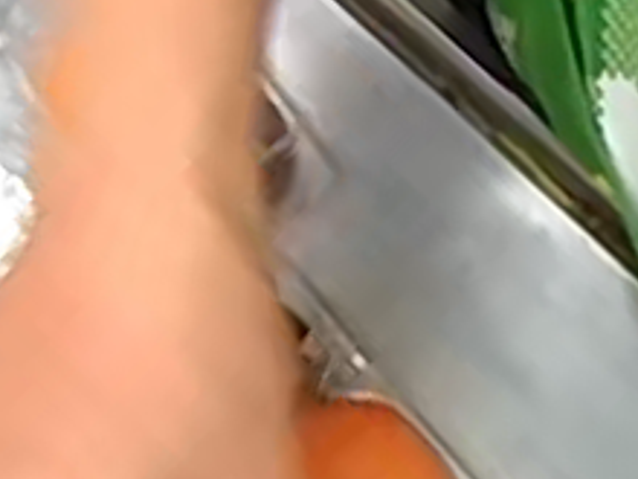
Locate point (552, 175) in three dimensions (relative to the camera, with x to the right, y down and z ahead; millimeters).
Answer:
(65, -18, 473)

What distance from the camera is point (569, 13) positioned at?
37.3 centimetres

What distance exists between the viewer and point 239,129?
31.8cm

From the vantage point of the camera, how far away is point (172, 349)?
31.2cm

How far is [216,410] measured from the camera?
12.43 inches

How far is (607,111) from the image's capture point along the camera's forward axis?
364 millimetres

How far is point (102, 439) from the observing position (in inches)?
12.14

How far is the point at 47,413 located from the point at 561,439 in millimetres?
187

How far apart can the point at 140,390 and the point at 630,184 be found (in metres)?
0.122

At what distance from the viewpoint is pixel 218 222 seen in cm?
31.6

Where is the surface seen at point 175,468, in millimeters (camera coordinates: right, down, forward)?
(-26, 42, 313)

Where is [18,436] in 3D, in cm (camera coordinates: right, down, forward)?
(-5.4, 3.5, 30.8)

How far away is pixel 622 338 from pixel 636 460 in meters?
0.033

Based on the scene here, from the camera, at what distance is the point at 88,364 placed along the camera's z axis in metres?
0.310

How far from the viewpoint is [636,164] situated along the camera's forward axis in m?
0.361
